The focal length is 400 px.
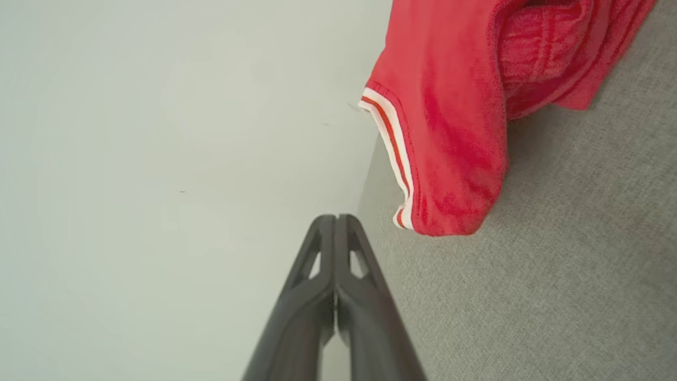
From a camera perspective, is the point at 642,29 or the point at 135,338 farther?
the point at 135,338

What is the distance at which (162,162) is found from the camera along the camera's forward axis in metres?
0.59

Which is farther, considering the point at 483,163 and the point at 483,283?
the point at 483,283

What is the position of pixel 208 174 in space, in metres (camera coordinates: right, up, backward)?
(-0.196, 0.024, -0.612)

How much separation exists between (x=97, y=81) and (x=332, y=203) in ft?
1.23

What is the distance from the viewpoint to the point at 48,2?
1.556ft

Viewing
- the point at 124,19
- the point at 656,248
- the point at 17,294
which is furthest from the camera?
the point at 17,294

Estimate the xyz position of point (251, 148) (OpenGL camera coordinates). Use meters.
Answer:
(-0.128, 0.062, -0.598)

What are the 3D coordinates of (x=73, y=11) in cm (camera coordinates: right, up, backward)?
(-32.3, 21.8, -48.4)

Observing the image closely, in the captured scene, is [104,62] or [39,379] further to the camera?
[39,379]

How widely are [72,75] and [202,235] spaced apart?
0.962 feet

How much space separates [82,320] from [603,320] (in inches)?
31.61

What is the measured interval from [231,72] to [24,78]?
0.864 feet

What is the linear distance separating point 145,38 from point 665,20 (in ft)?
1.76

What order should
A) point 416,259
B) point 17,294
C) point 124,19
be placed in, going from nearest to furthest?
point 416,259 → point 124,19 → point 17,294

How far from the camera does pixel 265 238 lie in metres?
0.68

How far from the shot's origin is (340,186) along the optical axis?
25.41 inches

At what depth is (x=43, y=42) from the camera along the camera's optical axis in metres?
0.50

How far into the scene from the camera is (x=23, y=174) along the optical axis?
578 mm

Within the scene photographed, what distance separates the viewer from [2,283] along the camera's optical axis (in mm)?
675

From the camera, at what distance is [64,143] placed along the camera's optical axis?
22.18 inches

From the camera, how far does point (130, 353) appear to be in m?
0.73

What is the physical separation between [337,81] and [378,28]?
0.290ft
